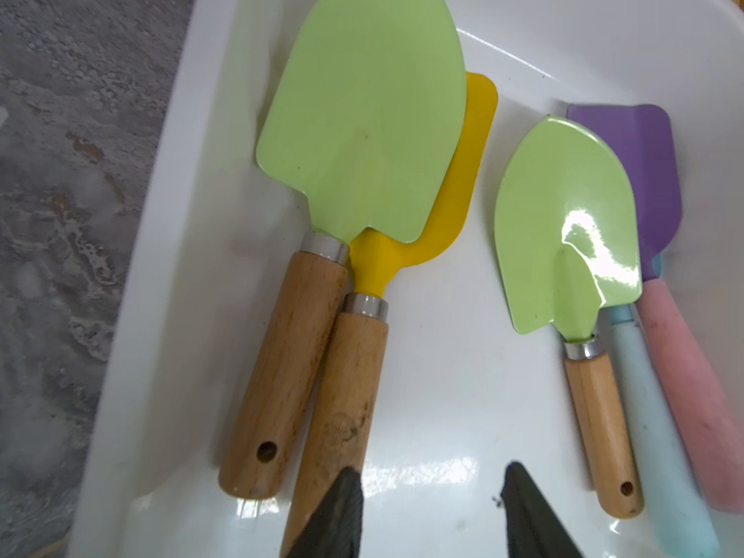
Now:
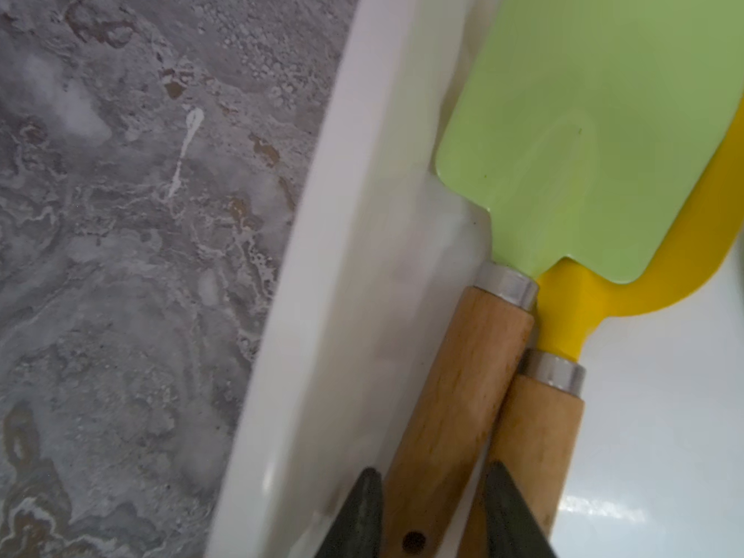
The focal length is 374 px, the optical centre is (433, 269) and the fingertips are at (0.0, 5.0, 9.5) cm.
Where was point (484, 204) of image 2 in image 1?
[300, 188]
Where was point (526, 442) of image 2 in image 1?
[346, 356]
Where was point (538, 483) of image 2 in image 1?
[356, 382]
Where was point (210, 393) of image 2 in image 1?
[41, 384]
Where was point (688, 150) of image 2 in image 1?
[434, 149]
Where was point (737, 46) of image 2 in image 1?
[450, 87]
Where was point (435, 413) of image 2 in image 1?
[275, 347]
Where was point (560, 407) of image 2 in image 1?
[369, 327]
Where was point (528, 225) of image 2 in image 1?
[337, 203]
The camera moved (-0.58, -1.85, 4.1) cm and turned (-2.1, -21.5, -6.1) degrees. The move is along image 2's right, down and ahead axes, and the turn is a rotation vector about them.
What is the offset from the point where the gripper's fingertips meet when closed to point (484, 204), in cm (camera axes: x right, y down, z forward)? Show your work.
Match in image 1: (300, 188)
Lens distortion: small
Without the rotation = (300, 188) rotated by (2.1, 21.5, 6.1) degrees = (454, 172)
Shift in y = 172 - 204 = -32 px
Pixels from centre = 172 - 269 = -97 px
Depth = (focal length * move down - pixels from centre * move ahead) / shift = (374 * (-1.85) - (-97) * 4.1) / (-32) = (-691.9 - (-397.7)) / (-32) = -294.2 / (-32) = 9.2 cm
Right of the camera = (x - centre x) * depth / focal length = (484 - 433) * 9.2 / 374 = 1.3 cm
Down from the camera = (y - centre y) * depth / focal length = (204 - 269) * 9.2 / 374 = -1.6 cm
From the fingertips = (right, down, depth) - fingertips = (1.3, -1.6, 9.2) - (0.0, 5.0, 9.5) = (1.3, -6.6, -0.3) cm
Between the fingers? no
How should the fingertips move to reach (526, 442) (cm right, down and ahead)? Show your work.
Match in image 1: (346, 356)
Lens distortion: small
Without the rotation = (346, 356) rotated by (2.1, 21.5, 6.1) degrees = (480, 338)
Shift in y = 338 - 442 = -104 px
Pixels from centre = 338 - 269 = 69 px
Depth = (focal length * move down - pixels from centre * move ahead) / shift = (374 * (-1.85) - 69 * 4.1) / (-104) = (-691.9 - 282.9) / (-104) = -974.8 / (-104) = 9.4 cm
Right of the camera ≈ 2.3 cm
Down from the camera ≈ 4.0 cm
From the fingertips = (right, down, depth) - fingertips = (2.3, 4.0, 9.4) - (0.0, 5.0, 9.5) = (2.3, -1.0, -0.1) cm
Between the fingers? maybe
